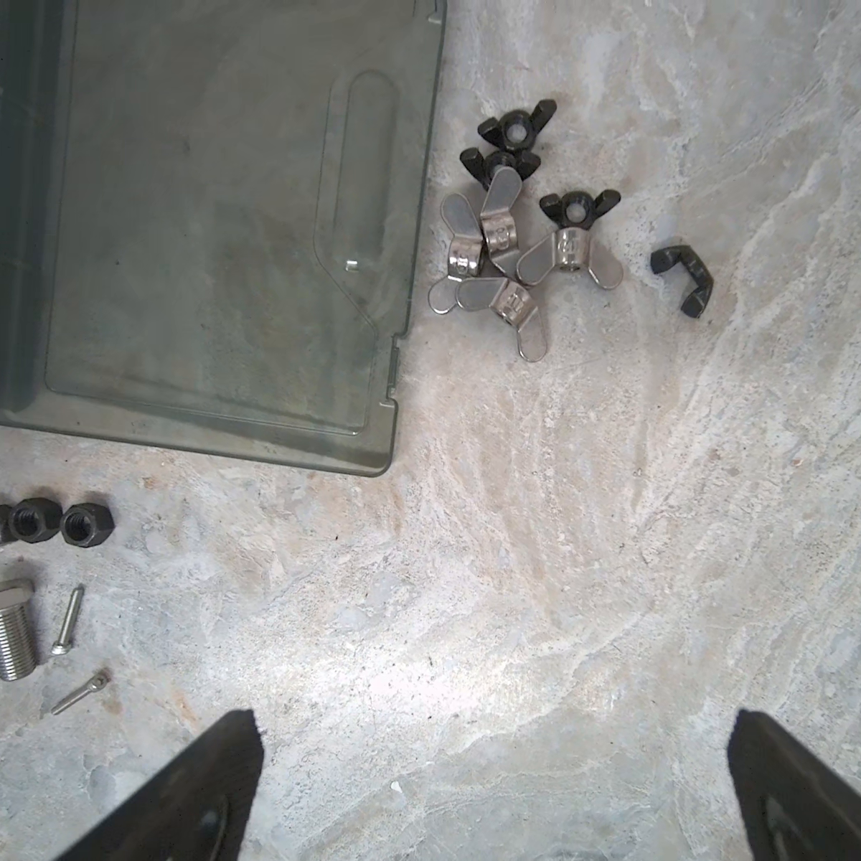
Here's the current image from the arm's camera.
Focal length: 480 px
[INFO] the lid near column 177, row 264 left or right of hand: Left.
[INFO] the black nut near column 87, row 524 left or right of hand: Left.
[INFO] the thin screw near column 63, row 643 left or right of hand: Left.
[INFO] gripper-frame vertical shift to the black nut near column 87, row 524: Down 0.067 m.
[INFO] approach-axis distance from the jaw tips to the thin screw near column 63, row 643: 0.143 m.
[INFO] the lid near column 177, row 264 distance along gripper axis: 0.224 m.
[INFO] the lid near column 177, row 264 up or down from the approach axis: Up.
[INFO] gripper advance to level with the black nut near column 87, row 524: 0.172 m.
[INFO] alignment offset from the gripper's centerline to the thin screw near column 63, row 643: Left 0.241 m, down 0.123 m.
